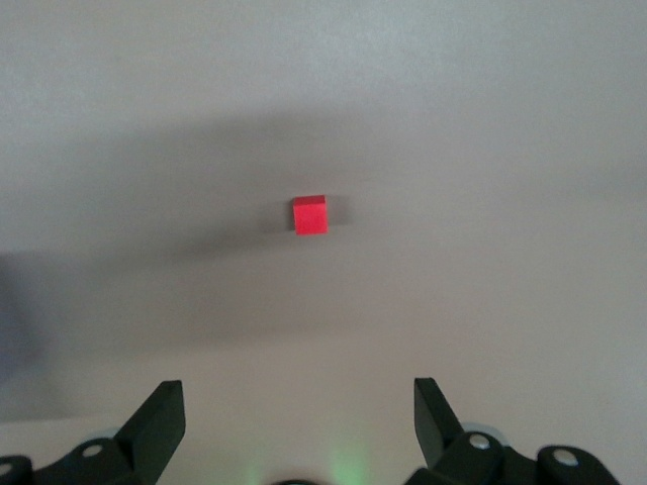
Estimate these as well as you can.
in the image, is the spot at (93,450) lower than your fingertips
Yes.

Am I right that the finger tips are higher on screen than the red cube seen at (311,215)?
No.

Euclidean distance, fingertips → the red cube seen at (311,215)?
About 0.278 metres.

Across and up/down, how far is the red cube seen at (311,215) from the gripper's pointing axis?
0.002 metres left, 0.060 metres up.

